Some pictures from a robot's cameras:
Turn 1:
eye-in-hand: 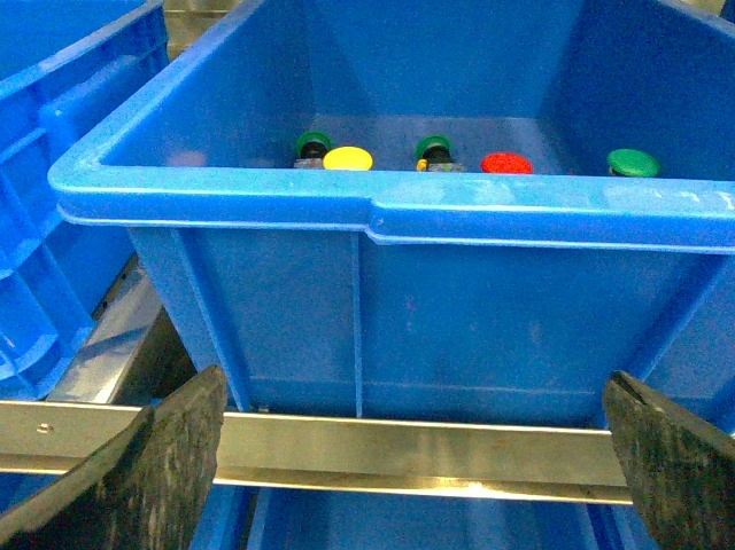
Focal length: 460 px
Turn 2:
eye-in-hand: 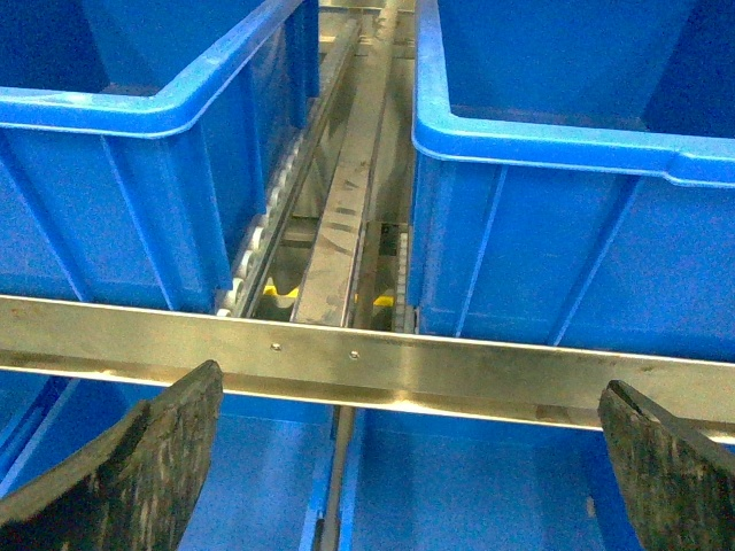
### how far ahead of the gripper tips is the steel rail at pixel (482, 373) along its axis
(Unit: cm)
about 15.8 centimetres

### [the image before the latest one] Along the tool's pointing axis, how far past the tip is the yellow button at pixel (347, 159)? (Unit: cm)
about 34.8 centimetres

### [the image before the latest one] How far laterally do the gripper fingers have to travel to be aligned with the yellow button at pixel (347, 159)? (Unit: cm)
left 2.7 centimetres

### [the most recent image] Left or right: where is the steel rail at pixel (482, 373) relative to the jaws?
right

